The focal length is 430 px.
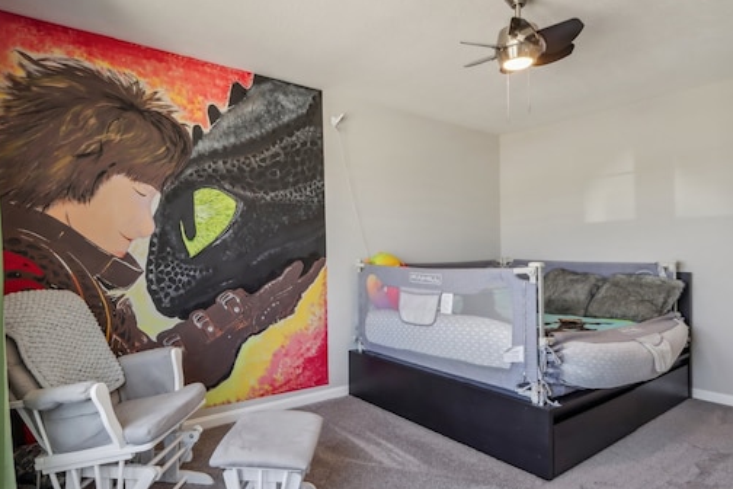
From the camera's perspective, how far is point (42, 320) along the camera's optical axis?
72.3 inches

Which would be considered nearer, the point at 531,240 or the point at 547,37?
the point at 547,37

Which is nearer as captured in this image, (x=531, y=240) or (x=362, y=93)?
(x=362, y=93)

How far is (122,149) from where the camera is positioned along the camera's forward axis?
2414 mm

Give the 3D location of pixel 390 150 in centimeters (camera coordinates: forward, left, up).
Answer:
(364, -19, 78)

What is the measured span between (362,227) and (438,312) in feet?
3.65

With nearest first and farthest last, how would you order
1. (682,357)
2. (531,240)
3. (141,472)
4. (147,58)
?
(141,472) < (147,58) < (682,357) < (531,240)

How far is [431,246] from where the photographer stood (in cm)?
390

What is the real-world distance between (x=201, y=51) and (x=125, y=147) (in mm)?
750

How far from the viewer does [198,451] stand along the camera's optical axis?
2310 mm

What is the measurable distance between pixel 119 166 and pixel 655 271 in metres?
3.90

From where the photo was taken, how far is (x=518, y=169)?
4437mm

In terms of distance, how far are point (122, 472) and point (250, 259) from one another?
1.50 meters

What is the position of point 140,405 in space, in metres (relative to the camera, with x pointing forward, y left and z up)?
(1.85, 1.03, -0.73)

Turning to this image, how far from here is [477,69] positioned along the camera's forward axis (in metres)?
2.93

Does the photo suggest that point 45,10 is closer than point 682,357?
Yes

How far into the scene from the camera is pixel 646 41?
8.56 feet

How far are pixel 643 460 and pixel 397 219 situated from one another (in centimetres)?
226

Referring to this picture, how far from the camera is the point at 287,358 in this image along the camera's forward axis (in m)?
3.02

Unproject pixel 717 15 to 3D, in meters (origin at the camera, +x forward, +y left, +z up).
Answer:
(2.35, -1.79, 1.17)

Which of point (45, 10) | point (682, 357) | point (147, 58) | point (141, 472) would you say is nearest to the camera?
point (141, 472)

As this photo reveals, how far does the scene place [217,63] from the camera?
9.10 feet

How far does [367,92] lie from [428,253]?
1.48m
